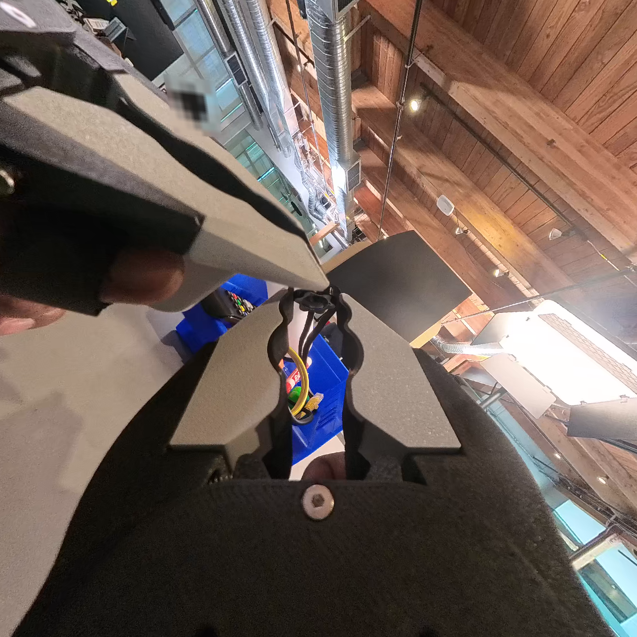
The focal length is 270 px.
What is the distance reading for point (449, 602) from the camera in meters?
0.040

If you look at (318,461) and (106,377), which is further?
(106,377)

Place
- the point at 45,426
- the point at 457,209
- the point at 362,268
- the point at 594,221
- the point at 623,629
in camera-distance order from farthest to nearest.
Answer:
the point at 623,629 → the point at 457,209 → the point at 594,221 → the point at 362,268 → the point at 45,426

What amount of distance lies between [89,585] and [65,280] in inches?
2.77

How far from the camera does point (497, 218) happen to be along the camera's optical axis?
3.279m

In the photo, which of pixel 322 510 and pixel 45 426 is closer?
pixel 322 510

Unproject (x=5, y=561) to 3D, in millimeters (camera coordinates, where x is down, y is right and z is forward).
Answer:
(90, -115, 99)

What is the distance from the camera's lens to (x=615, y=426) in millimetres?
481

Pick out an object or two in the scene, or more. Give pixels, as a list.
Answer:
- yellow cable (304, 382)

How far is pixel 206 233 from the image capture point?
7.6 centimetres

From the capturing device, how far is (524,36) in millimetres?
2007

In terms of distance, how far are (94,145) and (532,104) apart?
3.222m

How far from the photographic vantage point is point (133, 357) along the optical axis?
0.220 meters

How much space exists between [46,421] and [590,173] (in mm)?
3136

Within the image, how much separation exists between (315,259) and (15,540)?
163 millimetres

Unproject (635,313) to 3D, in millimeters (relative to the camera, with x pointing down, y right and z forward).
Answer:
(-51, 3163, 2669)

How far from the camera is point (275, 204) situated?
0.116 metres

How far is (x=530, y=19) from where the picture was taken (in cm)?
191.6
